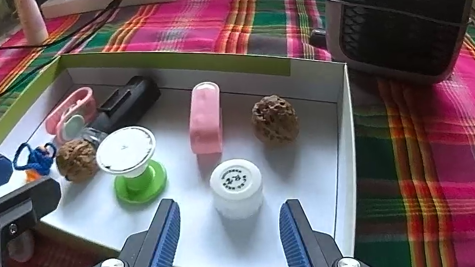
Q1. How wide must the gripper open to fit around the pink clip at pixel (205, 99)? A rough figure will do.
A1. Approximately 18 mm.

